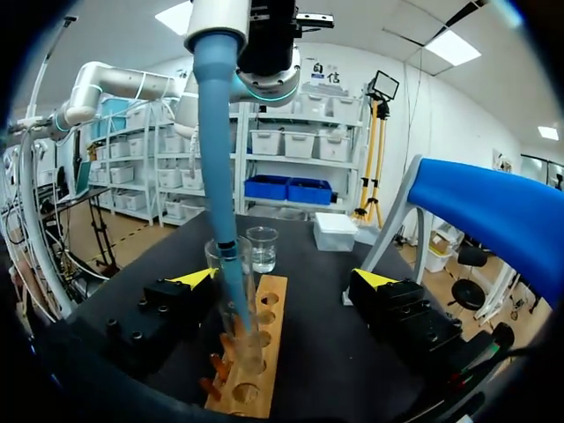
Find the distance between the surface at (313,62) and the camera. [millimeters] 1853 mm.
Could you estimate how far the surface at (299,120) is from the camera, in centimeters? 168.3 cm.
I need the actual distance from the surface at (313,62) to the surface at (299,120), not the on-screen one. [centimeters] 105.6 cm.
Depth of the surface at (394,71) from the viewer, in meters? 1.744 m.
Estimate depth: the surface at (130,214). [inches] 83.8 in.
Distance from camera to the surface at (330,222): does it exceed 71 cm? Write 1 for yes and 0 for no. 0
